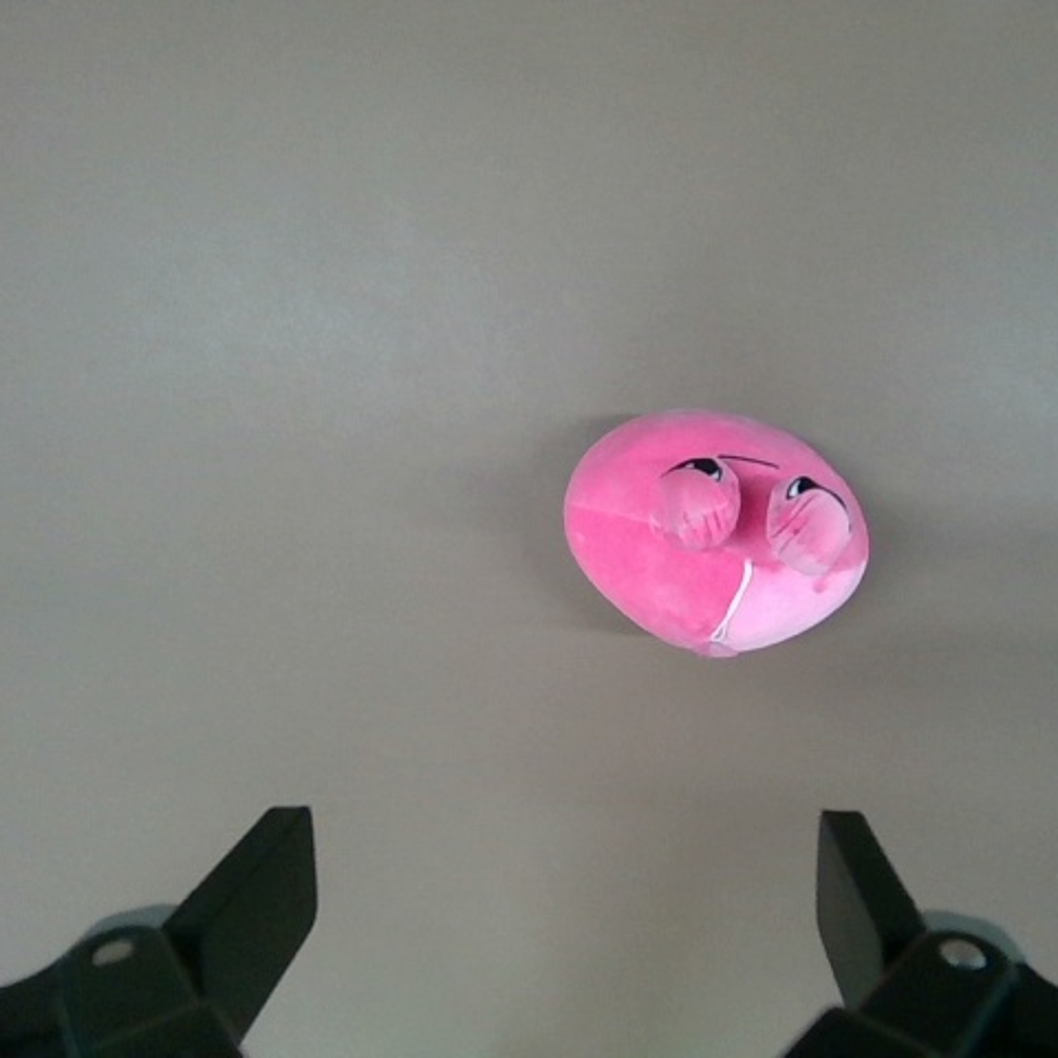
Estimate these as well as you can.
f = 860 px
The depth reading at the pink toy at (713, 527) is 17 in.
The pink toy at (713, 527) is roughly 7 in across.
